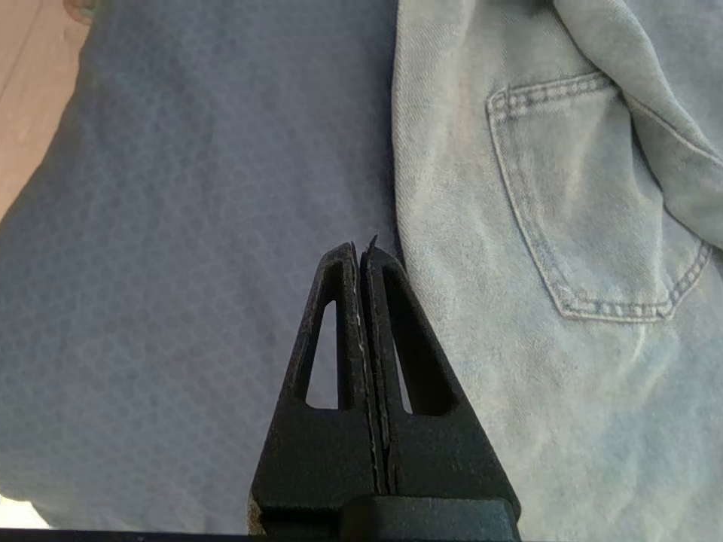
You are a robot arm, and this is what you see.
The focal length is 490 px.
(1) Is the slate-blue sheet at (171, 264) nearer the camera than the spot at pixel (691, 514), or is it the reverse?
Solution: The slate-blue sheet at (171, 264) is closest.
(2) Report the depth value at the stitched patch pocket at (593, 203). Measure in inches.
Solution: Looks like 11.7 in.
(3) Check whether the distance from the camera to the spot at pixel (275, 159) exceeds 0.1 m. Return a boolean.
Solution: True
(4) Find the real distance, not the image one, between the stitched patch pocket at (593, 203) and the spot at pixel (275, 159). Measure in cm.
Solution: My estimate is 18.7 cm.
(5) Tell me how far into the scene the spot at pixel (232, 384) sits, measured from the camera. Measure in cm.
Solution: The spot at pixel (232, 384) sits about 22.1 cm away.
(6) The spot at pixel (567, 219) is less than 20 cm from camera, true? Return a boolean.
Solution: False
